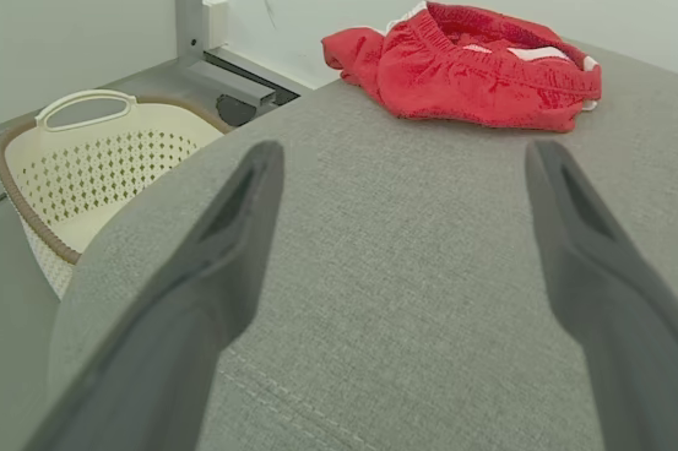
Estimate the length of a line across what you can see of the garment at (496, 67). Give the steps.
Actual span ≈ 21.3 cm
Opposite edges: (324, 51), (600, 78)
Span in the image = √((600 − 324)² + (78 − 51)²) = 277 px
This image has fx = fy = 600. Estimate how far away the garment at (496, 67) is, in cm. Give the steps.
Depth = focal length × actual span / span in the image = 600 × 21.3 / 277 = 46.1 cm
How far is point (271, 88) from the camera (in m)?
1.099
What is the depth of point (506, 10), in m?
0.820
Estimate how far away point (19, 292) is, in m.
0.686
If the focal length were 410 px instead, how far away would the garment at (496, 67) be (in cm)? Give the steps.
Depth = focal length × actual span / span in the image = 410 × 21.3 / 277 = 31.5 cm
